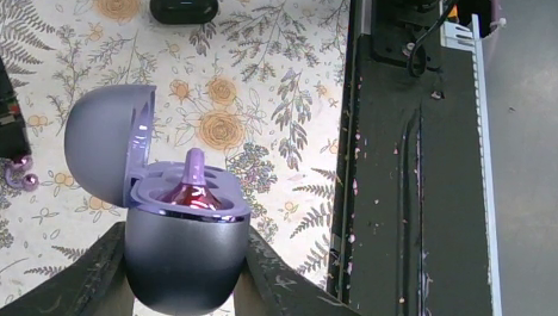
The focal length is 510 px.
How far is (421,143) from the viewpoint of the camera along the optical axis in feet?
1.655

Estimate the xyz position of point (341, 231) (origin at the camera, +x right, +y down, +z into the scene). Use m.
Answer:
(0.051, 0.063, 0.448)

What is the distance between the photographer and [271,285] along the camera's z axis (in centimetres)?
9.6

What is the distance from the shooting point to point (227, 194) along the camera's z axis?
11.2 cm

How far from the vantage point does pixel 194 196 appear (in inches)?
4.12

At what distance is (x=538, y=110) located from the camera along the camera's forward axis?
1.831ft

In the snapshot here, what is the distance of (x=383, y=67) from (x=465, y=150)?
111 millimetres

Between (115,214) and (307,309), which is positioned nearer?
(307,309)

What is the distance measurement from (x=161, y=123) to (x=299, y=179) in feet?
0.432

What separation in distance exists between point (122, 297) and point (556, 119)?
549 millimetres

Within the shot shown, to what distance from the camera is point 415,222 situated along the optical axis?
0.465 m

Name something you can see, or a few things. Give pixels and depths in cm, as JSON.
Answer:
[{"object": "seated earbud", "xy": [194, 193], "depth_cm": 10.5}, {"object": "open charging case", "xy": [186, 251], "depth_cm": 10.1}]

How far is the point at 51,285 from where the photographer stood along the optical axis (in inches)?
3.49

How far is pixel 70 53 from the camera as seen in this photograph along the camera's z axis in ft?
1.501

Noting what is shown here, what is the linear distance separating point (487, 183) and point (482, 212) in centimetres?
3.2

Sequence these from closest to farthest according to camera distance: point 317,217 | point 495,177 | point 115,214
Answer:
point 115,214 < point 317,217 < point 495,177

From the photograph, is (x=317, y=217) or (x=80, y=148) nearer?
(x=80, y=148)

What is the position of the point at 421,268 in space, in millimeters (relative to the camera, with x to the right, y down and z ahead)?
(115, 92, 447)
